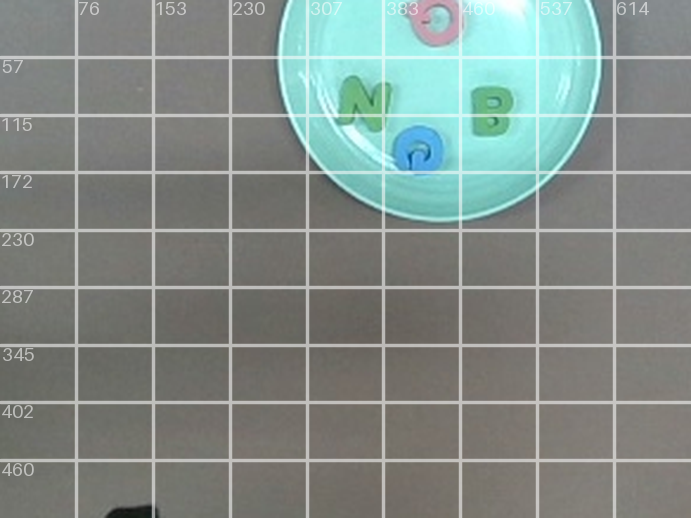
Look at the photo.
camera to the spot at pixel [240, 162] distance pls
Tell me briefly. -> About 24.3 in.
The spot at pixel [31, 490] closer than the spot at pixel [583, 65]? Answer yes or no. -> No
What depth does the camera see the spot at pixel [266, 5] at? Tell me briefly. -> About 23.1 in from the camera.
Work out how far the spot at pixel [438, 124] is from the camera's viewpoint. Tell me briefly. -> Close to 22.9 in.
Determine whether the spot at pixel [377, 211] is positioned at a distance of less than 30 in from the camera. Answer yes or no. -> Yes
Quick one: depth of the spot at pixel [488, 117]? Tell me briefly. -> Approximately 22.6 in.
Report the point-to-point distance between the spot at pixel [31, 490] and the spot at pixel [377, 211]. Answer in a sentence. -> It's about 12.7 in.
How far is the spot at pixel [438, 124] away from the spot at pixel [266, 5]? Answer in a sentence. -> I get 5.2 in.
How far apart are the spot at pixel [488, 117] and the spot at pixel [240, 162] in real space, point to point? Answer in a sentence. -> My estimate is 6.5 in.
